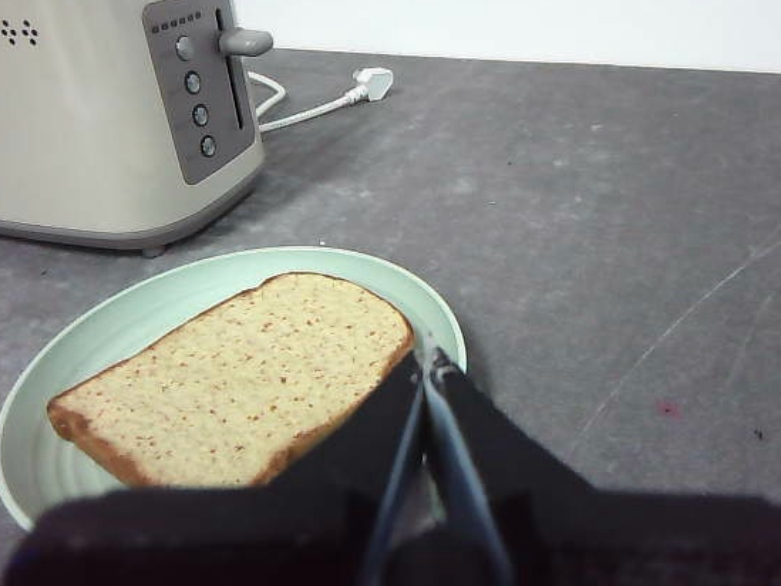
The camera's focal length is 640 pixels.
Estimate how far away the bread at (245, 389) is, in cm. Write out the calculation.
Real span ≈ 14.4 cm
Edges: (107, 470), (393, 305)
Span in pixels = sqrt((393 - 107)^2 + (470 - 305)^2) = 330 px
Depth = focal length * real span / span in pixels = 640 * 14.4 / 330 = 27.9 cm
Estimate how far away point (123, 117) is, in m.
0.36
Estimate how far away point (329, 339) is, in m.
0.31
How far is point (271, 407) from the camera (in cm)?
27.1
